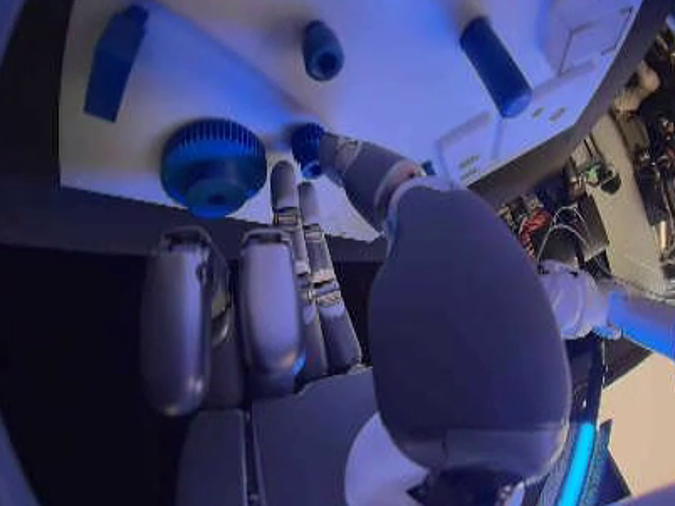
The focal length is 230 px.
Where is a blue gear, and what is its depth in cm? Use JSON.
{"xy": [214, 165], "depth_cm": 9.5}
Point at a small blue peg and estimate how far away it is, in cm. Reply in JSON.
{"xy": [311, 147], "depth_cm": 11.7}
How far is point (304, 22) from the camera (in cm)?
6.2
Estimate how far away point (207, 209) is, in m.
0.110
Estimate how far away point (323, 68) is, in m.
0.067
